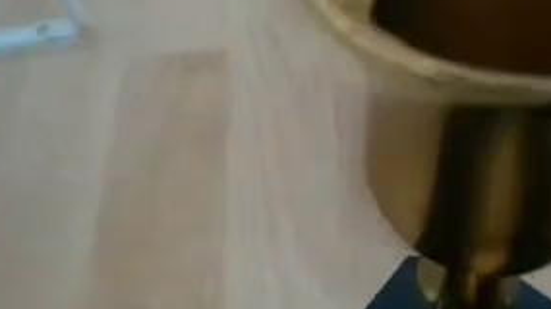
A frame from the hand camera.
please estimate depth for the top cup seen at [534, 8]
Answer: About 8.1 cm from the camera.
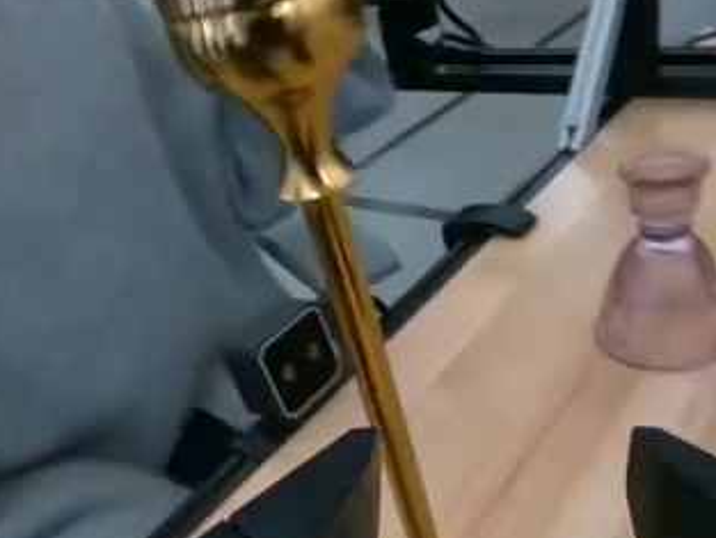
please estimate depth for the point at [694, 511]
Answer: About 7.8 cm from the camera.
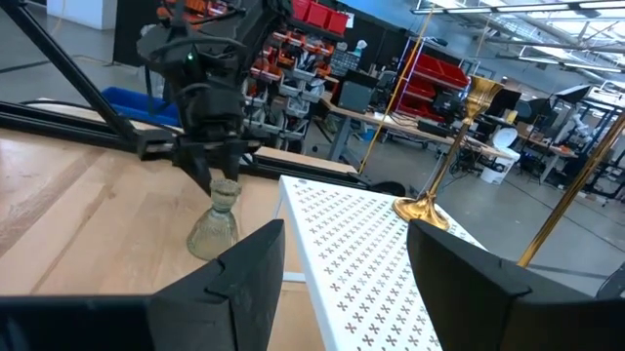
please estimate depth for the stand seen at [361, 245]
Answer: About 27.4 cm from the camera.
